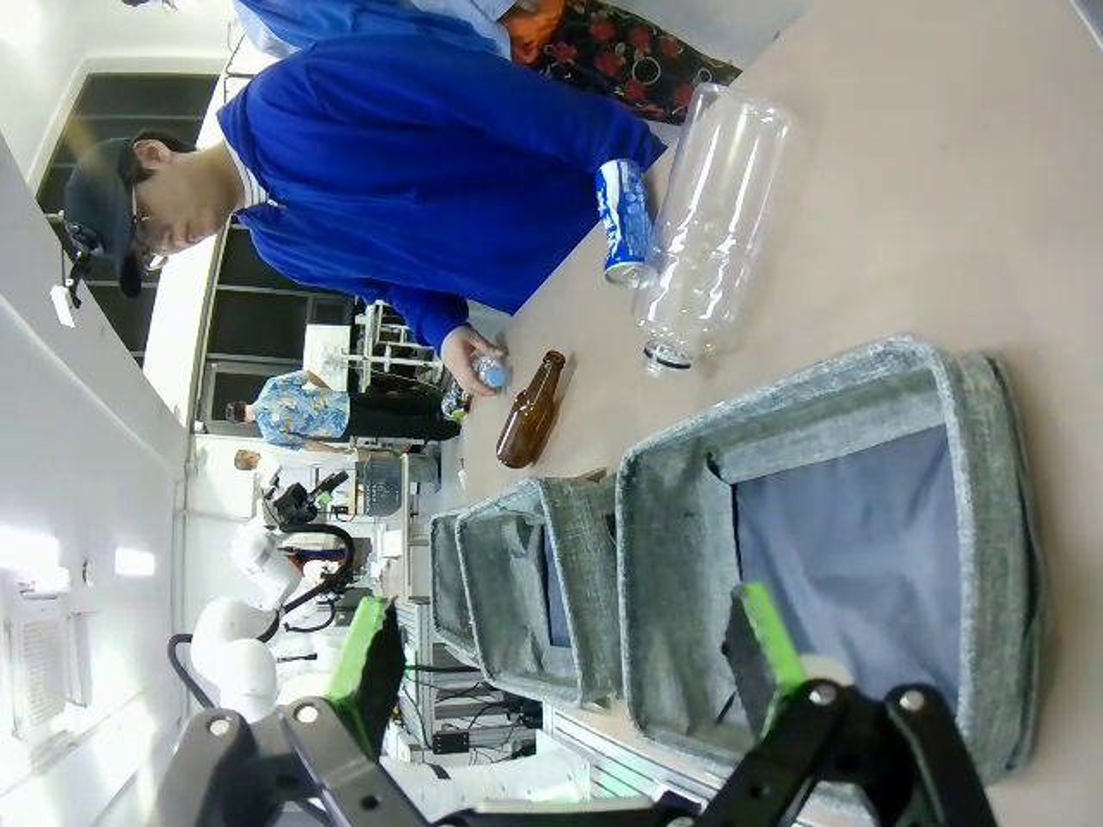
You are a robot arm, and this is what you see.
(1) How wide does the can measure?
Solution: 2.0 in
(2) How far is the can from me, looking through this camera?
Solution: 22.8 in
